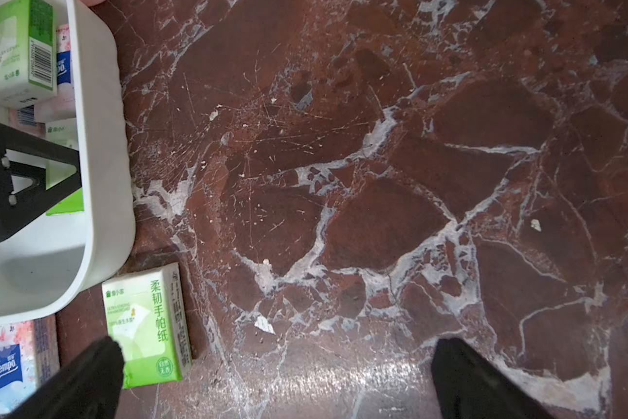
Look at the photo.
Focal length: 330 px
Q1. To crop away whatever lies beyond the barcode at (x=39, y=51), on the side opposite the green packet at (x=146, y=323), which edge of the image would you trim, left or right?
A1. left

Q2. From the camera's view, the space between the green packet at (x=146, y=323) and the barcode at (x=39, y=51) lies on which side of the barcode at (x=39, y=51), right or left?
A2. right

